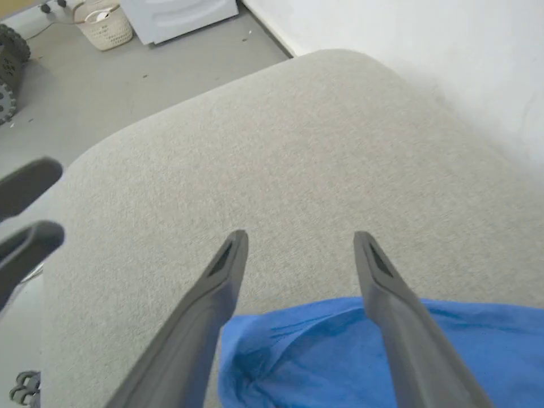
Q1. Give the pixel coordinates of the garment.
A1. (515, 355)

Q2. Depth of pixel (411, 66) from the viewer? Reply in plain English.
A2. Around 0.481 meters.

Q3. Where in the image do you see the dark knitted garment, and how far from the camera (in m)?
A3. I can't find the dark knitted garment in this picture.

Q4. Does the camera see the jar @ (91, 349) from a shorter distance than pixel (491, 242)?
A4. The camera can't see the jar from here.

Q5. When you look at this picture and think about how far things are from the camera, which would you say is nearer, pixel (76, 389) or pixel (402, 294)? Reply in plain English.
A5. Pixel (402, 294), by the look of it.

Q6. Where in the image can you see a woven basket?
A6. (105, 22)

